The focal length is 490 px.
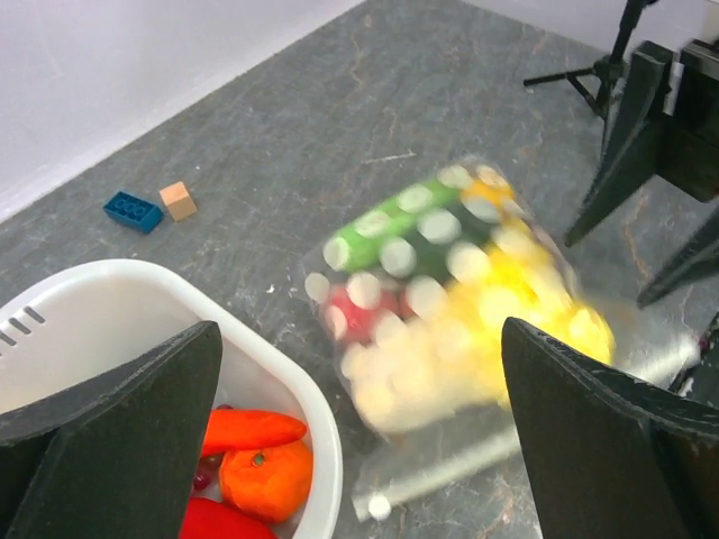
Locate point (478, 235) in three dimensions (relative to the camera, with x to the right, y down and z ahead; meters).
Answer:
(0.087, -0.025, 0.357)

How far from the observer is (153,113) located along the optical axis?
0.712 m

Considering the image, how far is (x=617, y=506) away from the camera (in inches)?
3.15

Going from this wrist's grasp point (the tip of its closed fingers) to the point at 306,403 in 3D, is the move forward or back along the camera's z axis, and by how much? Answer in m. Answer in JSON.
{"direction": "forward", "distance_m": 0.141}

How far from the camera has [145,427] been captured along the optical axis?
0.097 metres

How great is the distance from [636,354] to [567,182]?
21.9 cm

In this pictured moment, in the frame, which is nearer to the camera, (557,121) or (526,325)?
(526,325)

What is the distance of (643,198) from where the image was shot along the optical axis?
0.540 m

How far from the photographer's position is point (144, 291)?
368mm

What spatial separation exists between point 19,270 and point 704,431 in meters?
0.675

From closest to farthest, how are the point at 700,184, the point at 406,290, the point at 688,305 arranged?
the point at 700,184, the point at 406,290, the point at 688,305

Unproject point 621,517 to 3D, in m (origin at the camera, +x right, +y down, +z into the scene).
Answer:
(0.043, 0.041, 0.078)

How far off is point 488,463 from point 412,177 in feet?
1.104

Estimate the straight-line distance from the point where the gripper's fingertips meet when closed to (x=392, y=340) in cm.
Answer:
20.5

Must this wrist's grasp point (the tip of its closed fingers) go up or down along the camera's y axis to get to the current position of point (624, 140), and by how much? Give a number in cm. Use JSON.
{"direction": "up", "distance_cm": 9.4}

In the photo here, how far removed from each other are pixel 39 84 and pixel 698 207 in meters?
0.785

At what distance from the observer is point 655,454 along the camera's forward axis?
0.069 meters

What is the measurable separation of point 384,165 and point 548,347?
51.8 cm

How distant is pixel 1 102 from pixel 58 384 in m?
0.392

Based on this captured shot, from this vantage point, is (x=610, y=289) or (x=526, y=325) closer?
(x=526, y=325)

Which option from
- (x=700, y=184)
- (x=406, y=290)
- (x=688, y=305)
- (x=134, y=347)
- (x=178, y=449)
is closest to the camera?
(x=178, y=449)

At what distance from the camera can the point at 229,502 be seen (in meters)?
0.352

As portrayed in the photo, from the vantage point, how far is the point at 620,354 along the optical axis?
0.437 meters

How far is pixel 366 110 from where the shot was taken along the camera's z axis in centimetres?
67.7

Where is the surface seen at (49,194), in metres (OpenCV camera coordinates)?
(-0.409, -0.099, 0.643)

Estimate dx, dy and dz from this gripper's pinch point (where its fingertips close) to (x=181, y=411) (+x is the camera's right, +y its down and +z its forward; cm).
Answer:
(-4.3, 1.5, -3.3)

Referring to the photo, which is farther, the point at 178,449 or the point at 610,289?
the point at 610,289
